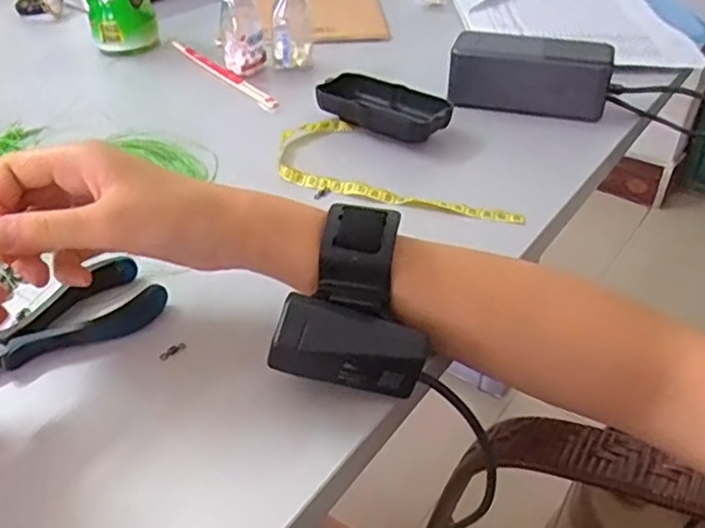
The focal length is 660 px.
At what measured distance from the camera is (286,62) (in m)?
0.604

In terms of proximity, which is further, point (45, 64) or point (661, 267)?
point (661, 267)

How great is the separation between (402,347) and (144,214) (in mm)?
132

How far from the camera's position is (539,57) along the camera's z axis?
20.05 inches

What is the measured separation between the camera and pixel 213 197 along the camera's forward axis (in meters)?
0.310

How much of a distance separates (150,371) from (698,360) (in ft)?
0.871

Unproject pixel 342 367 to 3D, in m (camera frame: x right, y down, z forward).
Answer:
(-0.005, 0.047, 0.298)

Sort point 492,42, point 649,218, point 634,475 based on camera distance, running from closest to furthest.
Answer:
point 634,475, point 492,42, point 649,218

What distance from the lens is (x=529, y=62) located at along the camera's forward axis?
512mm

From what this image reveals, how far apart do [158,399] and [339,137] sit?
0.273 m

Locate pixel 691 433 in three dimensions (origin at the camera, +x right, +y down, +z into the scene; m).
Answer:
(0.154, 0.077, 0.299)

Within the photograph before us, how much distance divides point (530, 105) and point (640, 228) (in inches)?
33.66

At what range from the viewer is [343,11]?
854 mm

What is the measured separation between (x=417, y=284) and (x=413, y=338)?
27 millimetres

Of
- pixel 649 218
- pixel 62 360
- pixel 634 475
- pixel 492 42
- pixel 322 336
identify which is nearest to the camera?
pixel 322 336

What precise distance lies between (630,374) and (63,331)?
0.932 feet

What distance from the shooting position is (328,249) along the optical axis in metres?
0.316

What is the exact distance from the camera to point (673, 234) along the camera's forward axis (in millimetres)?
1255

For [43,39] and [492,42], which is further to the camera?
[43,39]

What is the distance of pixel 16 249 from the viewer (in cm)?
29.2

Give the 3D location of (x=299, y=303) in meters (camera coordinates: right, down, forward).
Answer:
(-0.025, 0.018, 0.305)

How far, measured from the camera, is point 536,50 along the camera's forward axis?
1.687 ft

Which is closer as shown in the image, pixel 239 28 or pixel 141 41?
pixel 239 28
